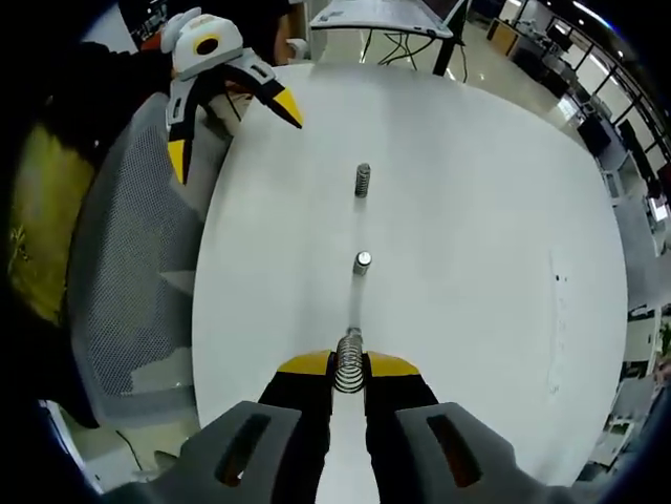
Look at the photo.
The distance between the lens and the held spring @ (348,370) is 104 millimetres.
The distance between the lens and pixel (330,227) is 271 millimetres.
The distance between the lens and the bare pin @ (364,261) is 202 millimetres.
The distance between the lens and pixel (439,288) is 254 millimetres.
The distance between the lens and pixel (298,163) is 294 millimetres.
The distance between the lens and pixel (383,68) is 366 millimetres.
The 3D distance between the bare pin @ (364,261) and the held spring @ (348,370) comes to 113 millimetres.
